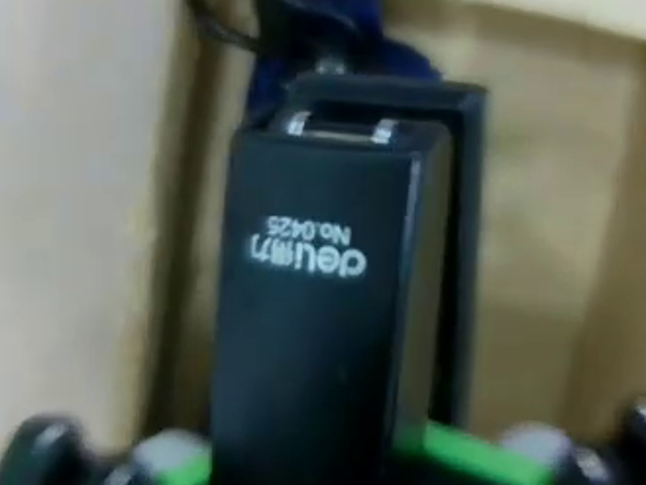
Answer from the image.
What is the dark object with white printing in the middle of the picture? It is a black Deli stapler.
How far does the camera sit from the spot at pixel (44, 191)? ~12.4 in.
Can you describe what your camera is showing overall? A black stapler with upside-down white lettering fills the middle of the view, with something dark blue behind its top end. The background is tan and pale, like the inside of a box or drawer. Bright green parts of the gripper show along the bottom edge, and the picture is a little blurry.
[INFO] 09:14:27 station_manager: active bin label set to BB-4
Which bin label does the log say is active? Bin label BB-4.
How far apart, point to point, are the spot at pixel (126, 116) and the spot at pixel (360, 301)? ~9.6 in.
